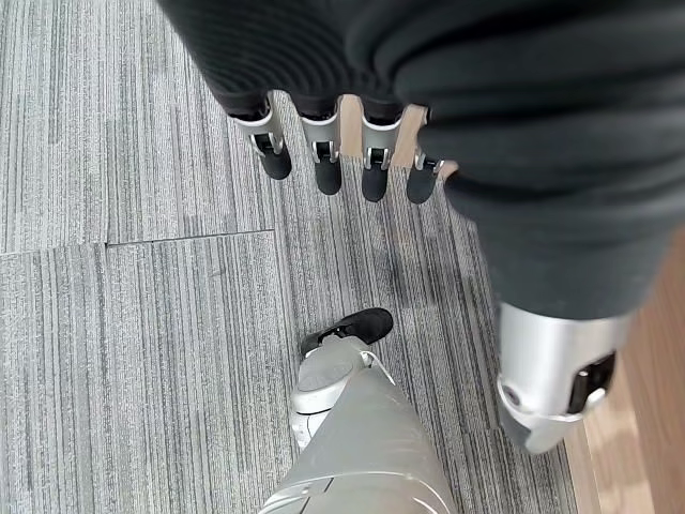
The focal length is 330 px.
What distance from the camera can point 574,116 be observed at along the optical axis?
49 mm

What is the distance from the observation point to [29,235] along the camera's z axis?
0.598m

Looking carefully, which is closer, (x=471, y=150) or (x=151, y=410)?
(x=471, y=150)

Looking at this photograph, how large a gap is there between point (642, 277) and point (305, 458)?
180mm

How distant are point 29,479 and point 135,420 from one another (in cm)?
18.2

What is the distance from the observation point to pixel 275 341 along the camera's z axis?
0.620m

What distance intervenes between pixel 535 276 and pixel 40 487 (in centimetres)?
79.3

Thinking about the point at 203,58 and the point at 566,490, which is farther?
the point at 566,490

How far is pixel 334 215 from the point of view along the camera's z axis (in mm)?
667

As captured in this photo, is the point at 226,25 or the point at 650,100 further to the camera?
the point at 226,25

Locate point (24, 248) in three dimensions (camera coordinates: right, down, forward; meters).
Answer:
(-0.586, -0.048, 0.593)

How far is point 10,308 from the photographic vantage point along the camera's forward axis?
572 mm

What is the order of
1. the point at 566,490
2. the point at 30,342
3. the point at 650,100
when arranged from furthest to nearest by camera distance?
the point at 566,490 → the point at 30,342 → the point at 650,100

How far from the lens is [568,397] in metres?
0.078

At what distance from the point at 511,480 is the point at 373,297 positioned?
43.9cm

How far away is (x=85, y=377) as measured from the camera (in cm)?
56.9

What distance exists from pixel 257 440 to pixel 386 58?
64.8 cm

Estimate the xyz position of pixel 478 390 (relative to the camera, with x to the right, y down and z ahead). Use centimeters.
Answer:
(25.2, 22.5, 65.7)

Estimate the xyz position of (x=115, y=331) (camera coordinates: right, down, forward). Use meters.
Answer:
(-0.414, 0.098, 0.587)

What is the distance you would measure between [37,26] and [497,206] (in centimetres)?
103.1

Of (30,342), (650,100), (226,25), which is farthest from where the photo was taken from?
(30,342)

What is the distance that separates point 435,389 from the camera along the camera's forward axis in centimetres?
64.5

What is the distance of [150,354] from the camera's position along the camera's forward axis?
1.928 ft
